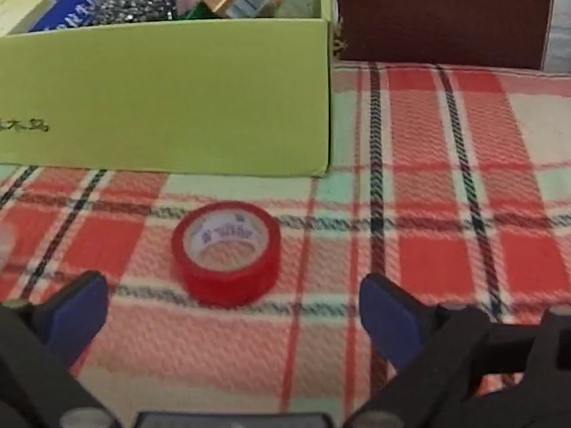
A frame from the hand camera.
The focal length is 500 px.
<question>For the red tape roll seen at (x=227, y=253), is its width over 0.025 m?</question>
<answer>Yep.</answer>
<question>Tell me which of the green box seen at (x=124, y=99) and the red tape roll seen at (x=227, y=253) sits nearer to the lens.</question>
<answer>The red tape roll.</answer>
